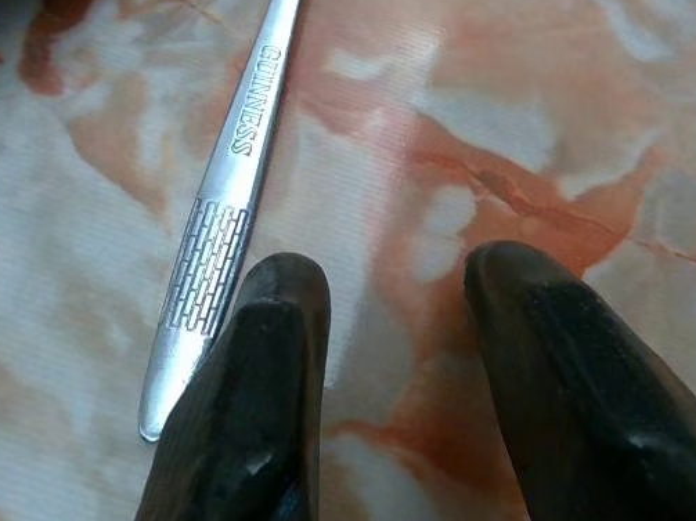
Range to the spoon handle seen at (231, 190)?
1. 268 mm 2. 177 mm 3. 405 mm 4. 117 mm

4

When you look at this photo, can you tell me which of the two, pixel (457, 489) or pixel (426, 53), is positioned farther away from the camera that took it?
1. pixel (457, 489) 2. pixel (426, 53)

2

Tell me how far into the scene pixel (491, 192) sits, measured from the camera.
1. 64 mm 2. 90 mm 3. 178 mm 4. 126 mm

4

